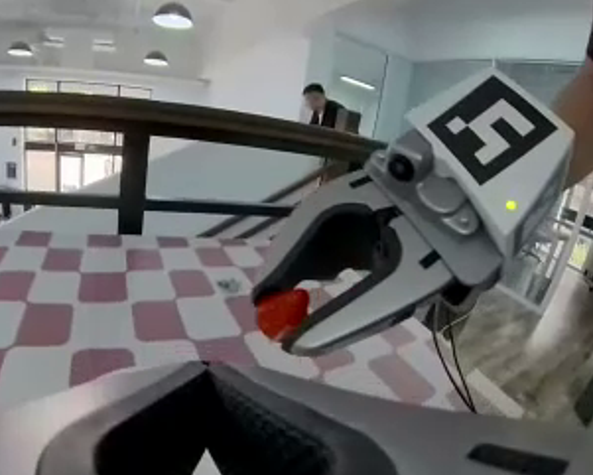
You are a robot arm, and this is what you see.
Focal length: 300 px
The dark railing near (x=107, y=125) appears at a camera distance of 19.7 inches.
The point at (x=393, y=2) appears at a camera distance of 80.5 inches.
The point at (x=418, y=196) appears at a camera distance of 6.9 inches.
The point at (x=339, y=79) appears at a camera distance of 146.2 inches.
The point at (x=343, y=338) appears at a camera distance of 6.3 inches.
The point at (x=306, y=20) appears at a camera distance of 108.7 inches.
